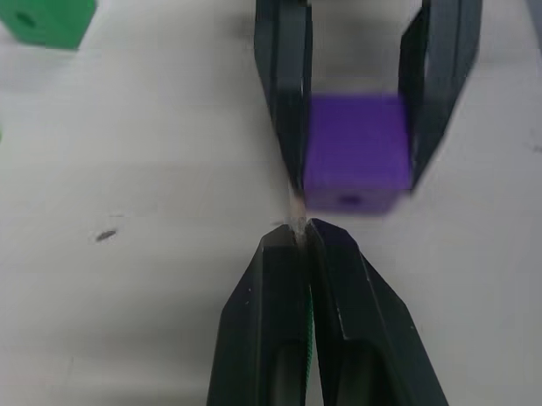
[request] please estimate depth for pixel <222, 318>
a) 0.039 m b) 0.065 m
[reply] b
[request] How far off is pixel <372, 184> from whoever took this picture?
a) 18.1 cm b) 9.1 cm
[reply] b
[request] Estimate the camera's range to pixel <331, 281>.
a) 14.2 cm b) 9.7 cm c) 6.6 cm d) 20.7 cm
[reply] c
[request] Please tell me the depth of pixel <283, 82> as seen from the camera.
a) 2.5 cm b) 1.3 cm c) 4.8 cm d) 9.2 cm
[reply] d
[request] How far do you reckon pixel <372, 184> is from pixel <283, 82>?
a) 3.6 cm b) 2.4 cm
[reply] a
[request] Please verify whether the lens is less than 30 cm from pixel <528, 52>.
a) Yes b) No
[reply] a
